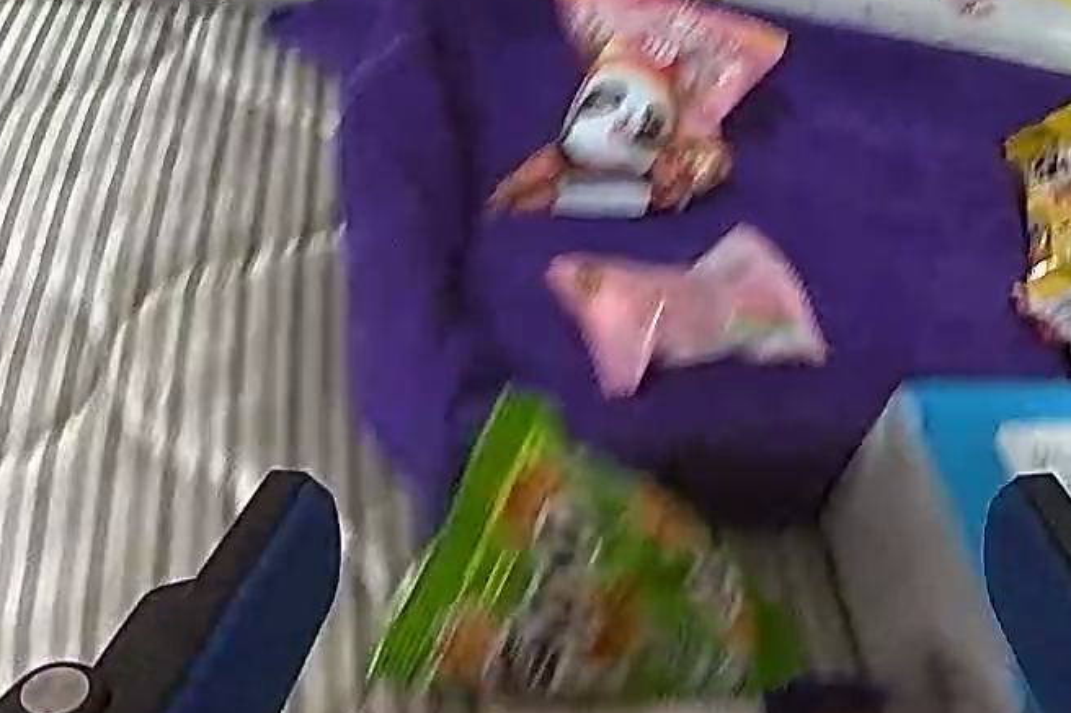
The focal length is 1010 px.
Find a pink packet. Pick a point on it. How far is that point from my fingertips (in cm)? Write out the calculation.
Where the fingertips would meet: pixel (656, 483), depth ~ 13.1 cm
Pink packet: pixel (689, 305), depth ~ 27.8 cm
Forward = object depth - fingertip depth = 27.8 - 13.1 = 14.7 cm
Right of the fingertips ~ 0.9 cm
Down from the fingertips ~ -1.1 cm
Distance = sqrt(forward**2 + right**2 + down**2) = sqrt(14.7**2 + 0.9**2 + (-1.1)**2) = 14.8 cm
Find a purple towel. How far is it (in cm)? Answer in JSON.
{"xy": [893, 150], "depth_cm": 41.8}
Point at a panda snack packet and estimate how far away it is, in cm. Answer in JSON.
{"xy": [640, 101], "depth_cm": 31.0}
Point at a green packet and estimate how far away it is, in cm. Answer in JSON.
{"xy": [583, 566], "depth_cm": 19.5}
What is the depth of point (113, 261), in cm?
26.1
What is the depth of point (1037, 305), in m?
0.355
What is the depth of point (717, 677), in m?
0.192
